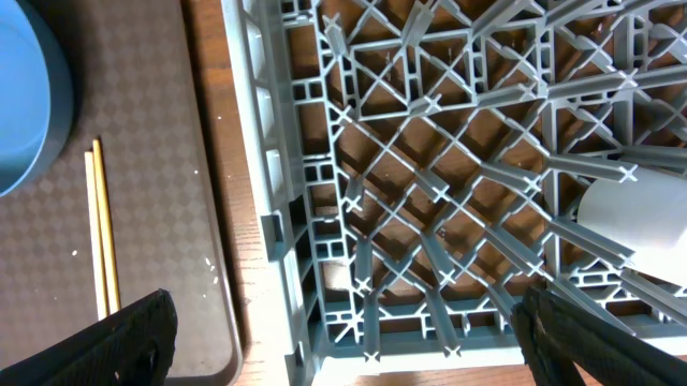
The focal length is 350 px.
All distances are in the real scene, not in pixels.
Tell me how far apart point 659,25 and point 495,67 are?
0.371ft

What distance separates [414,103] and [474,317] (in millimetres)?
202

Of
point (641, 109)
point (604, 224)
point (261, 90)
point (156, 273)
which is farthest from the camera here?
point (156, 273)

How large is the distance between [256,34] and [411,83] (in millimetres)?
124

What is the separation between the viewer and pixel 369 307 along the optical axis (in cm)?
29.2

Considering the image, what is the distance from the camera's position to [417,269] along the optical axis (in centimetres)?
31.5

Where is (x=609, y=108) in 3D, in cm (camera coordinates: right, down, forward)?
(20.6, -6.3, 26.4)

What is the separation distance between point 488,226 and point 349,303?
13.9cm

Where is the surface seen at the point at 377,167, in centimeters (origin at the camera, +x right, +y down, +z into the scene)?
(3.2, -2.0, 29.9)

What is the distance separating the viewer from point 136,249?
0.33m

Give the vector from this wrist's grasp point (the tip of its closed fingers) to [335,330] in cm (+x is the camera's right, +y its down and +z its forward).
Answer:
(-0.4, 9.3, 22.3)

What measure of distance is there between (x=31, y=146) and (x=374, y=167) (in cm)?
31.3

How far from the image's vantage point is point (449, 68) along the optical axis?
0.26 metres

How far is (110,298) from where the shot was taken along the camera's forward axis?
13.41 inches

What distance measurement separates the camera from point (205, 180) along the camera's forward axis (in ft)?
1.02

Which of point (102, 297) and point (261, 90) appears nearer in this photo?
point (261, 90)

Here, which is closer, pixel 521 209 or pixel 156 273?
pixel 521 209

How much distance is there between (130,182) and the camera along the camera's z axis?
31.8 cm

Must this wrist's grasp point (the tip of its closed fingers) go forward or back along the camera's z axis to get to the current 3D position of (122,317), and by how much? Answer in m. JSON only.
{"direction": "back", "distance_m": 0.018}

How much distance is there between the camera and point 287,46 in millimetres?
278

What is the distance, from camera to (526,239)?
0.30m

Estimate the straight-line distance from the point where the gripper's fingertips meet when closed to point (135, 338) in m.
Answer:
0.05

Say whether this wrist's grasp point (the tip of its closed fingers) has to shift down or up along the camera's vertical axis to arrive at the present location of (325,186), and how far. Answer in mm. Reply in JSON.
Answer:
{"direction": "up", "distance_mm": 39}

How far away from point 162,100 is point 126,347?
276 millimetres

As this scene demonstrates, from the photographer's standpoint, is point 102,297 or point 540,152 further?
point 102,297

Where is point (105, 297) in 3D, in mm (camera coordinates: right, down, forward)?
(-231, 105, 341)

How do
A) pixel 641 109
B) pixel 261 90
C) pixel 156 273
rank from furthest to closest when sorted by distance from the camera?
1. pixel 156 273
2. pixel 641 109
3. pixel 261 90
